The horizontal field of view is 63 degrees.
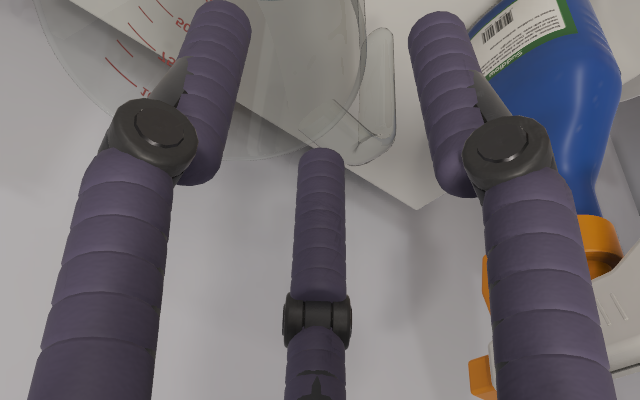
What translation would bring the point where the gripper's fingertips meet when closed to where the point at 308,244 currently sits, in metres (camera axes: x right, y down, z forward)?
(-0.004, 0.033, 0.003)

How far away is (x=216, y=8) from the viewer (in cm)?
11.6

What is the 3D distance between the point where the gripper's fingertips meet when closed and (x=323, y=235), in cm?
3.1

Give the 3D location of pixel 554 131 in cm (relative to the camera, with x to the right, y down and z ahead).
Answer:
(11.0, -3.2, 24.4)

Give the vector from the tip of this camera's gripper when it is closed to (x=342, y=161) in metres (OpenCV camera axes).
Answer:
(0.005, 0.011, 0.026)

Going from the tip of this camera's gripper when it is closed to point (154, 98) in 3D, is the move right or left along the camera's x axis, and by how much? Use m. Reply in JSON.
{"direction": "left", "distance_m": 0.031}

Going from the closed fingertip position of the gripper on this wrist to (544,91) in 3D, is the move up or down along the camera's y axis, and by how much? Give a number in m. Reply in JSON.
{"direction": "up", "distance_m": 0.031}

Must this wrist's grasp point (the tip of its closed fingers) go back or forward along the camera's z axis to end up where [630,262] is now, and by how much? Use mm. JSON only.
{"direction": "forward", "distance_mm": 63}

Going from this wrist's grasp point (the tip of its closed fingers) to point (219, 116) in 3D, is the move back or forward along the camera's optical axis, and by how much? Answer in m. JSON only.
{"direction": "back", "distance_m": 0.032}

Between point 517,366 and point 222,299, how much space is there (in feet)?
0.991

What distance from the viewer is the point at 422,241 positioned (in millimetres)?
523

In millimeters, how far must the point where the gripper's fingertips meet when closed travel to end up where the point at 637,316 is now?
136

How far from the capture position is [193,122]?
0.090 m

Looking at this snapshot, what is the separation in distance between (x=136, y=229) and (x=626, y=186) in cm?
116.8

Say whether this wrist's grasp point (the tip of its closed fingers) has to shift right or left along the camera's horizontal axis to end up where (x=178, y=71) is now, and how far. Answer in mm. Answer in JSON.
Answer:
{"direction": "left", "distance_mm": 29}

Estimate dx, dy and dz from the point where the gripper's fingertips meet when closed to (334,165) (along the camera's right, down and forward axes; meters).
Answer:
(0.003, 0.012, 0.021)

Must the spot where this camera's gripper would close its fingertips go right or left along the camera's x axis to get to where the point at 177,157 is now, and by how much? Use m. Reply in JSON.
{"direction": "left", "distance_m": 0.024}

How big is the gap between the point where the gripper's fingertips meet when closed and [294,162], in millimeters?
332

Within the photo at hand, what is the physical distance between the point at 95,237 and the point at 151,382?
0.067 ft

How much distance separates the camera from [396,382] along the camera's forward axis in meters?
0.412
